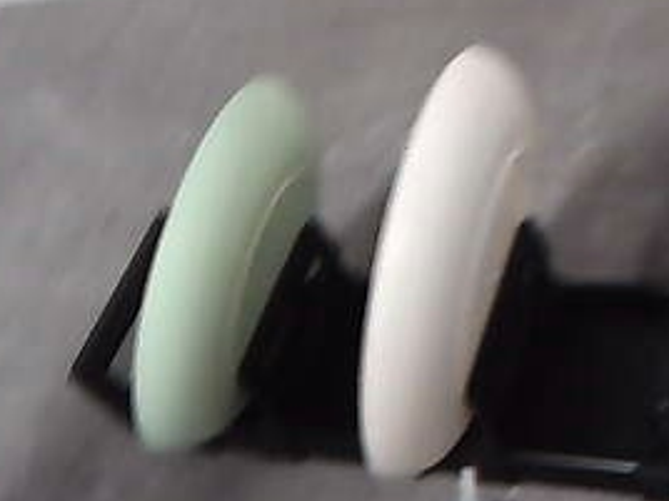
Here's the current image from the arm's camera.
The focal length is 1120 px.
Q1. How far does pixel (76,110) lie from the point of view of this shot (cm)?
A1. Around 94 cm.

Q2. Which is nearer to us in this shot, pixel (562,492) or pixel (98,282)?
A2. Pixel (562,492).

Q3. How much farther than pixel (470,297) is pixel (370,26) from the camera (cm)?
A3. Around 38 cm.

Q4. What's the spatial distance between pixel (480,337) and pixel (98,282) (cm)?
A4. Around 36 cm.

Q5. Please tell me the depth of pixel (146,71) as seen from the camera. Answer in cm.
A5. Around 93 cm.

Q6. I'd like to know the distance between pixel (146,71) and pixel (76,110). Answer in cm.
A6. Around 6 cm.

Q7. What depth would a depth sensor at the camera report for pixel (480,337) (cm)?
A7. Around 50 cm.

